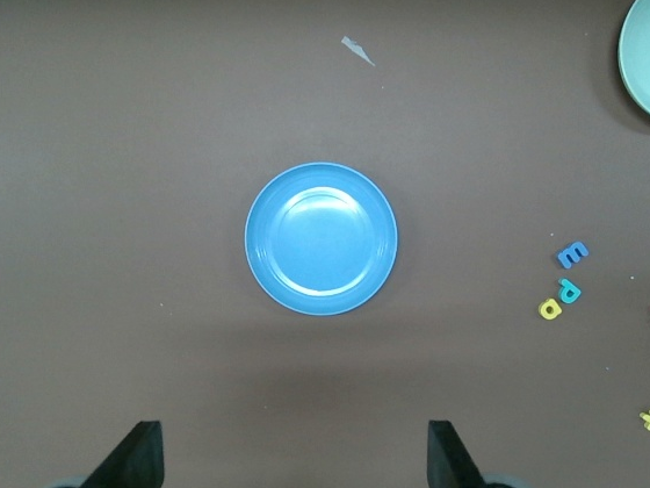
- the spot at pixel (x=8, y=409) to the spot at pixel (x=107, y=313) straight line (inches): 8
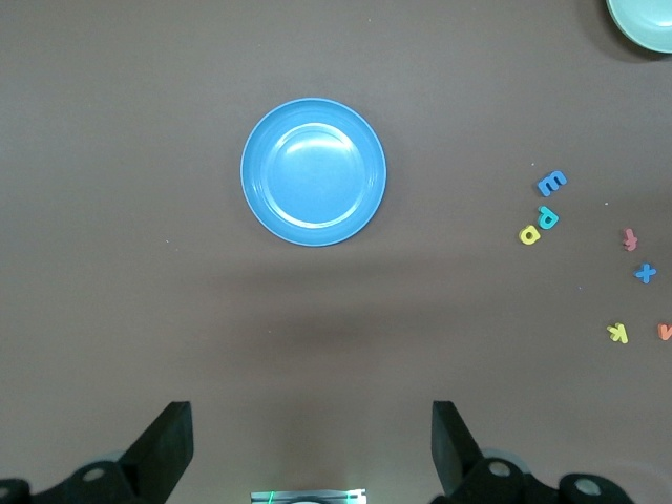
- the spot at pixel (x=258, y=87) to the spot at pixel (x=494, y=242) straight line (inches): 16
